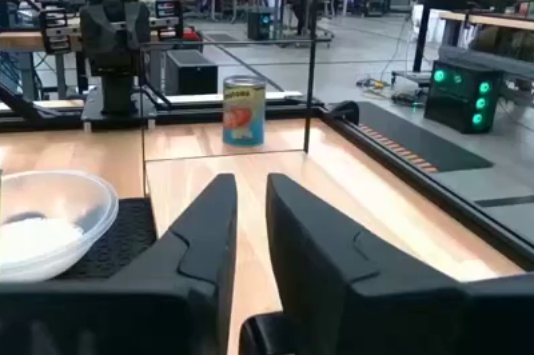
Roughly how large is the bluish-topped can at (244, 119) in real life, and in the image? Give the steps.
Actual size ≈ 10.9 cm
Edge pixels: (244, 76), (244, 146)
Apparent size = 146 − 76 = 70 px
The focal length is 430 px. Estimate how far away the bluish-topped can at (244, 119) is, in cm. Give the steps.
Depth = focal length × actual size ÷ apparent size = 430 × 10.9 ÷ 70 = 67.0 cm
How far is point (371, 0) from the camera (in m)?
4.890
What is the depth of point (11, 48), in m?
1.881
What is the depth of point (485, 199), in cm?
238.2
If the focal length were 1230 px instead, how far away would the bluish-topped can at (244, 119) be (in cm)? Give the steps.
Depth = focal length × actual size ÷ apparent size = 1230 × 10.9 ÷ 70 = 191.5 cm
